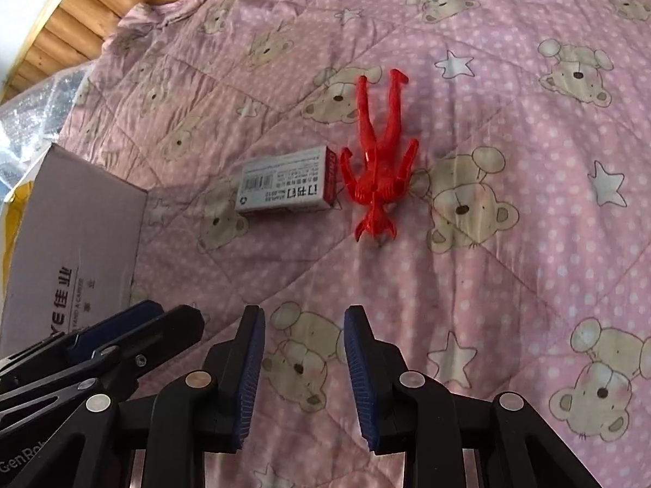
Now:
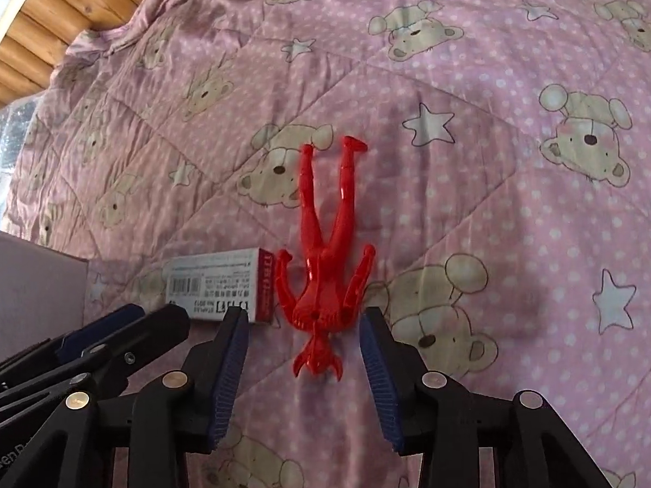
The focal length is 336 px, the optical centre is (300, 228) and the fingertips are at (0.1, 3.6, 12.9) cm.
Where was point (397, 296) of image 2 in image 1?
[436, 177]
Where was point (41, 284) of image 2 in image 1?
[104, 208]
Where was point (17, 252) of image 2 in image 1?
[85, 173]
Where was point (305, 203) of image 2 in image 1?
[363, 113]
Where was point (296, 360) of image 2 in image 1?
[357, 228]
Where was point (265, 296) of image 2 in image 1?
[330, 183]
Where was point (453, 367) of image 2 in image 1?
[484, 227]
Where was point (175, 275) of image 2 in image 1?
[248, 176]
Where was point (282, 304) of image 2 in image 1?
[347, 183]
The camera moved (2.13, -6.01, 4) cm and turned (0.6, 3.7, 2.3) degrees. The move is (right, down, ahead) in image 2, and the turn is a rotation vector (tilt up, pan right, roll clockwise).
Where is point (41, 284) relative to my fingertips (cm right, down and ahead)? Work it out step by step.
Same point in image 1: (104, 208)
Lens distortion: too large to triangulate
Estimated depth ~ 22.3 cm
Right of the camera ~ -22.3 cm
Down from the camera ~ 4.8 cm
From the fingertips = (right, down, depth) - fingertips = (-22.3, 4.8, 22.3) - (0.1, 3.6, 12.9) = (-22.4, 1.2, 9.4) cm
Is that point where the fingertips would close? no
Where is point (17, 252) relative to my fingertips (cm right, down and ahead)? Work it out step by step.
Same point in image 1: (85, 173)
Lens distortion: too large to triangulate
Estimated depth ~ 20.5 cm
Right of the camera ~ -23.6 cm
Down from the camera ~ 2.0 cm
From the fingertips = (right, down, depth) - fingertips = (-23.6, 2.0, 20.5) - (0.1, 3.6, 12.9) = (-23.7, -1.6, 7.6) cm
Is that point where the fingertips would close? no
